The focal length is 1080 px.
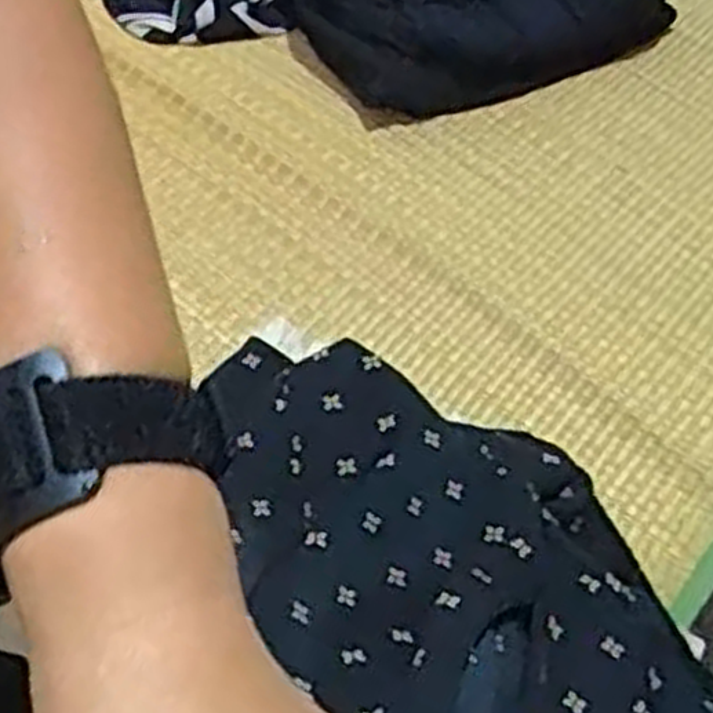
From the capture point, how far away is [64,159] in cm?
27.1

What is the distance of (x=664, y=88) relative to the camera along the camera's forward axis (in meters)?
0.731

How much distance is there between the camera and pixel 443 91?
0.669 meters

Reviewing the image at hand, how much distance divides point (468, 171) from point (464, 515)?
271 mm

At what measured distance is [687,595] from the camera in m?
0.527

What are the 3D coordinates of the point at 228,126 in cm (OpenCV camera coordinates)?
(-7.9, -14.2, 65.6)

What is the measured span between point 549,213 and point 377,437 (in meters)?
0.252

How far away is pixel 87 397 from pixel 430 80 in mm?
468

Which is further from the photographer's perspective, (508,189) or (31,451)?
(508,189)

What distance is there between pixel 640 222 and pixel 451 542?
0.940 ft

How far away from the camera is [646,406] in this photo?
0.572 meters

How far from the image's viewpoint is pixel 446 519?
44.6 cm

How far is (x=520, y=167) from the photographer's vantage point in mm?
664

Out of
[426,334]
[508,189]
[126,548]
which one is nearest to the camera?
[126,548]

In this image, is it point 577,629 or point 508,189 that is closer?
point 577,629

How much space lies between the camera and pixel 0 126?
262 mm

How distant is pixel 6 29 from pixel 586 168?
18.26 inches

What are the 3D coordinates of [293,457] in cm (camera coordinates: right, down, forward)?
(-2.6, 4.0, 45.2)

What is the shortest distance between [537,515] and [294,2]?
1.268 feet

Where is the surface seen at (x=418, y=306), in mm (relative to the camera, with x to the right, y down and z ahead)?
(33, -28, 589)

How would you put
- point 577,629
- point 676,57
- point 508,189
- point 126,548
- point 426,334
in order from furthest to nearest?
point 676,57 > point 508,189 > point 426,334 > point 577,629 > point 126,548

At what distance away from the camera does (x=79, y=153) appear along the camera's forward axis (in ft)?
0.903
